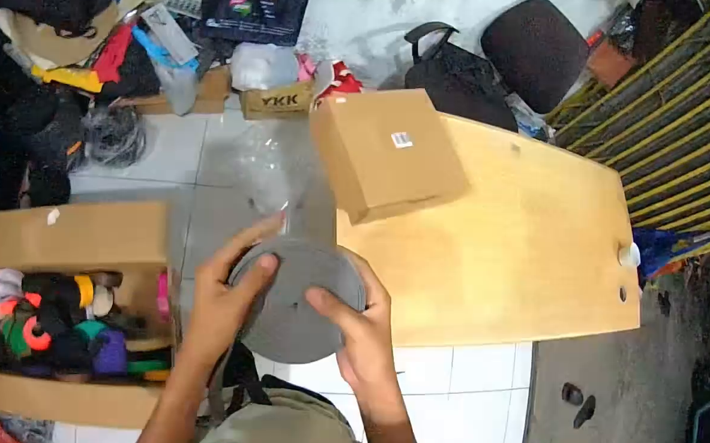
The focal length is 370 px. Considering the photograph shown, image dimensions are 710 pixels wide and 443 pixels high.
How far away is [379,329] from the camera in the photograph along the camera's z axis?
0.362 meters

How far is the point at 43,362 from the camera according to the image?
26.95 inches

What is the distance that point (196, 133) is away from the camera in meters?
1.570

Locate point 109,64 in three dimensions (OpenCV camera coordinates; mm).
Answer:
(-867, -629, 1071)

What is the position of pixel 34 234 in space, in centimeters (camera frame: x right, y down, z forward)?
(-83.5, 1.1, 70.8)

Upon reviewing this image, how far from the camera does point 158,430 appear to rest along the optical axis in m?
0.300

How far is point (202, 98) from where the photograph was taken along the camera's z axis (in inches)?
56.04

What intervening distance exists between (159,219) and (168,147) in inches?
33.10

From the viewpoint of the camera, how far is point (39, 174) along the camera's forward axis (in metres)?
1.172

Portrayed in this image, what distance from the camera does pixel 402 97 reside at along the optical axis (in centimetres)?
82.1

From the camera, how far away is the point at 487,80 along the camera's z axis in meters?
1.645

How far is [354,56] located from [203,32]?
730mm

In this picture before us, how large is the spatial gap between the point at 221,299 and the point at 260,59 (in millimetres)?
1387

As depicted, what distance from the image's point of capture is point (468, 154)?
88.1 centimetres

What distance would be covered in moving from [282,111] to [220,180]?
428mm

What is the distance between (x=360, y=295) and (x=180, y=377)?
197 millimetres

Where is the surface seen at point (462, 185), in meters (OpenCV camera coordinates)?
(0.257, -0.087, 0.847)

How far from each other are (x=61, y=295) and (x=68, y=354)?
0.167 metres
